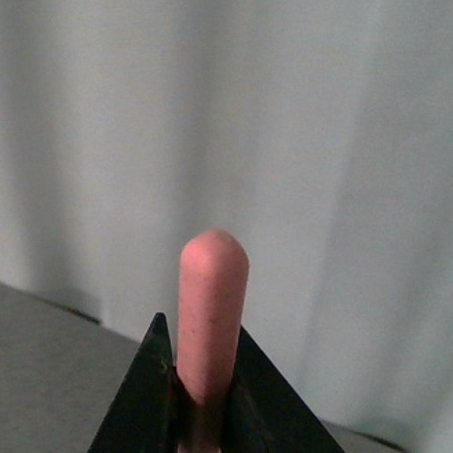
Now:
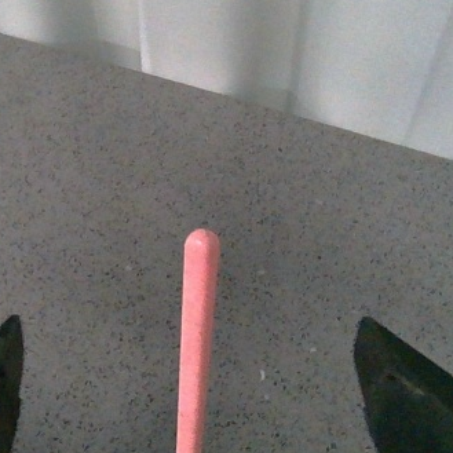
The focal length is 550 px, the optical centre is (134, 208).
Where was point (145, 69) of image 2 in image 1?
[104, 323]
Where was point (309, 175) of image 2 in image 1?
hidden
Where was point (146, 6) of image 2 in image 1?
[108, 286]
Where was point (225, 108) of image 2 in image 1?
hidden
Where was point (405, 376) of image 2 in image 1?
on the gripper
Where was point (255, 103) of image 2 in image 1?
hidden
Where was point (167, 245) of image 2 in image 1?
out of view
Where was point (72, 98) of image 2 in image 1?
[46, 344]
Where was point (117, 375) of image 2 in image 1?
out of view
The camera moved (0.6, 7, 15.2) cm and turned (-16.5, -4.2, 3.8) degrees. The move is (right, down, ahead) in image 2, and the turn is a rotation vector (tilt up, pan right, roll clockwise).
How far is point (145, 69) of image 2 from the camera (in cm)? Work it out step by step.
Match in image 1: (104, 323)
Lens distortion: small
Without the rotation = (104, 323) rotated by (16.5, 4.2, -3.8) degrees = (147, 163)
Shift in y = 163 - 69 = 94 px
Pixels from centre = 163 - 208 = -45 px
Depth = (focal length × move down - pixels from centre × move ahead) / shift = (550 × 7 - (-45) × 15.2) / 94 = (3850 - (-684)) / 94 = 4534 / 94 = 48.2 cm
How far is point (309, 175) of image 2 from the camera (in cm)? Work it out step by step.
Match in image 1: hidden, so can't triangulate
Depth ≈ 38.7 cm
